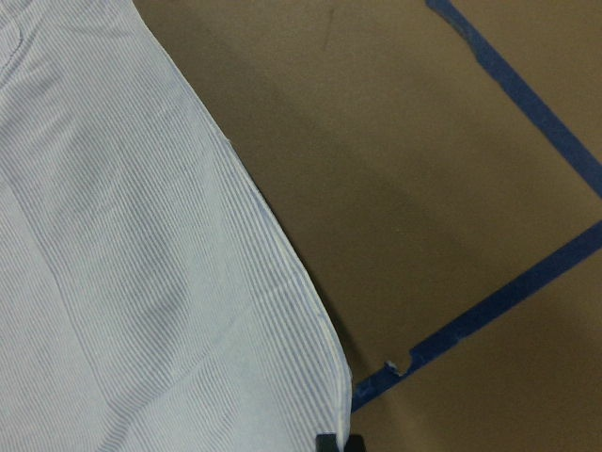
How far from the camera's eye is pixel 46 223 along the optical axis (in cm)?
27.8

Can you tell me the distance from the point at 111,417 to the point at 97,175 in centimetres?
14.4

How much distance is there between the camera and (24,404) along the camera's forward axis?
0.268 meters

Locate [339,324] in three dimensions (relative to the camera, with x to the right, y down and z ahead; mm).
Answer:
(19, 52, 226)

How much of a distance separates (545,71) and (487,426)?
0.172 m

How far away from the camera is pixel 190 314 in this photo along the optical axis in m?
0.241

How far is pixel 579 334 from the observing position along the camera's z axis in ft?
0.646

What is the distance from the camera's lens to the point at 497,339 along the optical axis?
20.6cm

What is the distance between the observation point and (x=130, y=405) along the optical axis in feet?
0.801

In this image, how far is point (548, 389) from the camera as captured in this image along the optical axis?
198 mm

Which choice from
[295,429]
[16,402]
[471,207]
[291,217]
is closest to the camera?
[295,429]

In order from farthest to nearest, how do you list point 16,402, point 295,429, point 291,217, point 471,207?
point 16,402, point 291,217, point 471,207, point 295,429

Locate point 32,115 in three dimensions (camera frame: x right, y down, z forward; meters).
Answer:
(-0.180, -0.073, 0.290)

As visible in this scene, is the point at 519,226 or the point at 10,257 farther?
the point at 10,257

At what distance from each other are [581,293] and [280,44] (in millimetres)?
201

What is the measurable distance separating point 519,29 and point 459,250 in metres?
0.114

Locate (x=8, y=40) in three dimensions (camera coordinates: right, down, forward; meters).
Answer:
(-0.206, -0.129, 0.303)

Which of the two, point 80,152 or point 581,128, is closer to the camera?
point 581,128

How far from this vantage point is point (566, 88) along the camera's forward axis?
0.208 metres

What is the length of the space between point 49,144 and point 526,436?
319 mm

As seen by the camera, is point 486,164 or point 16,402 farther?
point 16,402

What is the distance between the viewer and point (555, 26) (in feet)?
0.695

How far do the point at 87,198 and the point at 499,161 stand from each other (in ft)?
0.780
